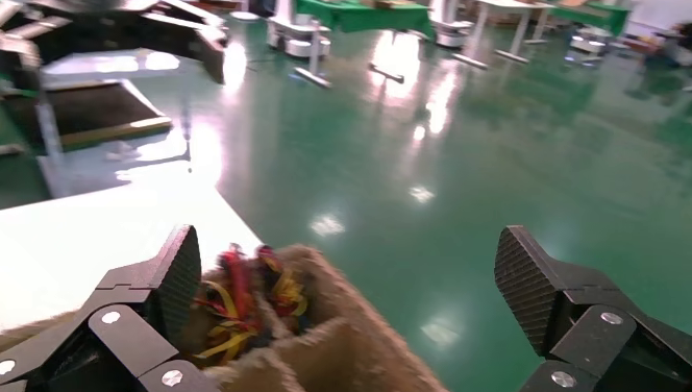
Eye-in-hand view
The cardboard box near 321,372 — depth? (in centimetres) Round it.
47

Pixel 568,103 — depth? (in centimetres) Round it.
416

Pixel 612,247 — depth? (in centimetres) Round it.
230

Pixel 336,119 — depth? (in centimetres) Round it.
326

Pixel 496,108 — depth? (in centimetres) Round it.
378

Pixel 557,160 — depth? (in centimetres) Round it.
309

